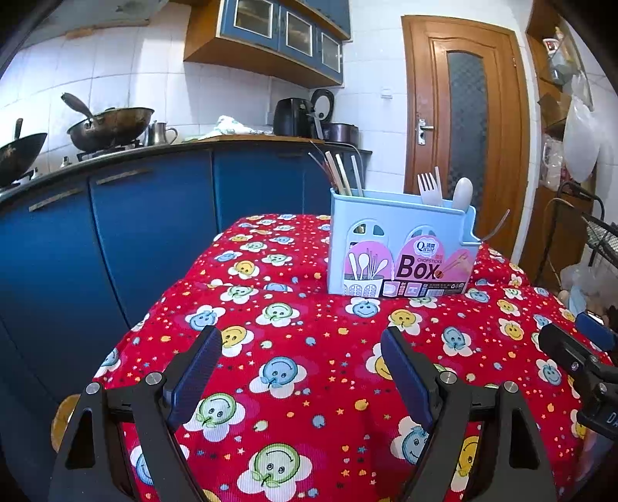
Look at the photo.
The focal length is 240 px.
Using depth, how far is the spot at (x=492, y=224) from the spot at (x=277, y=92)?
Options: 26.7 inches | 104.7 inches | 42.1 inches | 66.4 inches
66.4 inches
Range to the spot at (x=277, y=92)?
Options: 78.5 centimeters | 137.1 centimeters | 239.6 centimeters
137.1 centimeters
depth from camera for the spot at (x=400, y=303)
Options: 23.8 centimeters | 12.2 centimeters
23.8 centimeters
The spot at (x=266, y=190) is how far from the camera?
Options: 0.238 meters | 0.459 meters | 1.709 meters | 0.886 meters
0.886 meters
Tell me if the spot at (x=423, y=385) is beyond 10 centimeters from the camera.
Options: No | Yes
No
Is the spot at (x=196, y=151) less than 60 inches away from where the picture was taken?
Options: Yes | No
Yes
